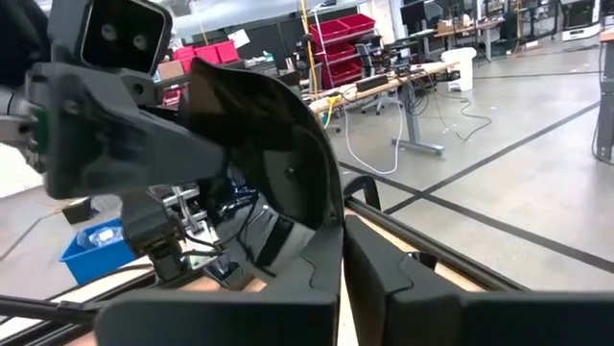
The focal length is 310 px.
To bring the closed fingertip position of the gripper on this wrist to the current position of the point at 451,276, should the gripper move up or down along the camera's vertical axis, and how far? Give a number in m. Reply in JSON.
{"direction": "down", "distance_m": 0.119}

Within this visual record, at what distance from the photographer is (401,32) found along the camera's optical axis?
207.12 inches

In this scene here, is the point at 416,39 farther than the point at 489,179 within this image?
Yes

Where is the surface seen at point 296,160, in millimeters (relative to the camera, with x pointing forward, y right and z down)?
(128, -5, -6)

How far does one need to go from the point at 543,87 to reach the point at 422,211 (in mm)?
3010

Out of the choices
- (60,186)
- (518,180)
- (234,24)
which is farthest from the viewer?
(234,24)

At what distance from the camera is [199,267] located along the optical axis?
56.9cm

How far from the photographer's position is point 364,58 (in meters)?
4.61

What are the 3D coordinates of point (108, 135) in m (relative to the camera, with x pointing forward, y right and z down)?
(0.141, -0.092, -0.018)

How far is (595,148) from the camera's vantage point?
220.5cm

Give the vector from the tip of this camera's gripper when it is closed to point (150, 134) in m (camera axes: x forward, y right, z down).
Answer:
(0.024, -0.079, -0.036)

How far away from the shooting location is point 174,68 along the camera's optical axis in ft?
6.42

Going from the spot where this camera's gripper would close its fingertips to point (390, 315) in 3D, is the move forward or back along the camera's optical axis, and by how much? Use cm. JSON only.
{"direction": "back", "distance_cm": 4.9}

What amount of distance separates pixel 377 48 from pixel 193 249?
489.2cm

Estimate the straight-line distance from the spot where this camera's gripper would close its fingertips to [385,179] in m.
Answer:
2.64

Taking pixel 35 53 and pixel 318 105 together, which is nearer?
pixel 35 53

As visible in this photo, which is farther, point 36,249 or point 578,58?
point 578,58

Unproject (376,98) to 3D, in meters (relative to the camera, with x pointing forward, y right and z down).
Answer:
(5.124, 1.121, -1.263)

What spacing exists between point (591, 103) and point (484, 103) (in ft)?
3.36

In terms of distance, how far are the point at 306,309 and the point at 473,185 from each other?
248.8 centimetres

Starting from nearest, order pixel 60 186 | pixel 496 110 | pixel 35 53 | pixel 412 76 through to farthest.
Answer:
1. pixel 60 186
2. pixel 35 53
3. pixel 412 76
4. pixel 496 110

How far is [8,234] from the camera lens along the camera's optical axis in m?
3.52

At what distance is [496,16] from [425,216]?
5.55 meters

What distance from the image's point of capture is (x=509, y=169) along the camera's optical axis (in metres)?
2.29

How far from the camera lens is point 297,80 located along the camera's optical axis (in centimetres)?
222.6

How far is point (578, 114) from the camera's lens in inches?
112.59

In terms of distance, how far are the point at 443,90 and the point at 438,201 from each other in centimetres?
335.0
